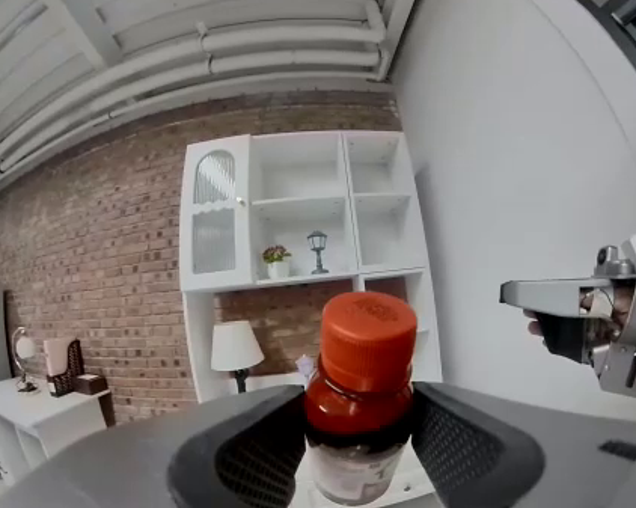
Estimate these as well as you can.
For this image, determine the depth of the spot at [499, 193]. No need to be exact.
From the lens, the spot at [499, 193] is about 661 millimeters away.
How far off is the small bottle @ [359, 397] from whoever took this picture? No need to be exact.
In camera coordinates, the small bottle @ [359, 397] has a depth of 75 millimeters.
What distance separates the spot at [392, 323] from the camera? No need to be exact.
The distance from the camera to the spot at [392, 323] comes out to 75 millimeters.
